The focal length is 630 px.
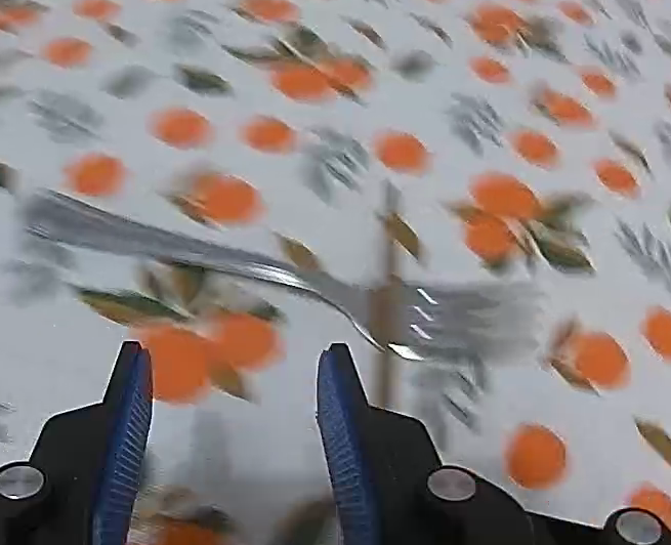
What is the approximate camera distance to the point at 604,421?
0.624ft

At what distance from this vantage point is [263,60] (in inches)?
10.66

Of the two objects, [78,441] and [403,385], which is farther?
[403,385]

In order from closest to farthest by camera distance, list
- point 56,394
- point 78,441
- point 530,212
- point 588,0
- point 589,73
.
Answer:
1. point 78,441
2. point 56,394
3. point 530,212
4. point 589,73
5. point 588,0

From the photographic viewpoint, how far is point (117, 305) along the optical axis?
0.192 meters

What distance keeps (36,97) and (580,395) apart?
243 mm

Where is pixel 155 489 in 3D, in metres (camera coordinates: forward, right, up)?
(0.161, -0.047, -0.060)

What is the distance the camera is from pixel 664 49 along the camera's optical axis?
33.0 cm

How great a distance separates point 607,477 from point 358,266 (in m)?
0.109

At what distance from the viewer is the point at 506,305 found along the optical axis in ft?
0.693

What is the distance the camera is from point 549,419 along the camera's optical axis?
0.619ft

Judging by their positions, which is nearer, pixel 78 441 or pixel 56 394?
pixel 78 441

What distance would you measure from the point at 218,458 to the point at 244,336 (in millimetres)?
40

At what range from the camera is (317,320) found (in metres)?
0.199

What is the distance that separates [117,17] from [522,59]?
0.205 meters

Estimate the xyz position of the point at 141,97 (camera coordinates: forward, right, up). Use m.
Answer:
(0.248, -0.080, 0.073)

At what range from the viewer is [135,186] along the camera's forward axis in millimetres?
220

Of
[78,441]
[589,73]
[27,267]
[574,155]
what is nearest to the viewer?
[78,441]

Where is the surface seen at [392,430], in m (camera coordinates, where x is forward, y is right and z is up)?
(0.093, 0.009, -0.024)

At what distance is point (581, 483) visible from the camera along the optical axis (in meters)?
0.178

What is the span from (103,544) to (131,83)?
22.4cm

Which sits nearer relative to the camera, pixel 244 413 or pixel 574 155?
pixel 244 413

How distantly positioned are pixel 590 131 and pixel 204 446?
0.709ft
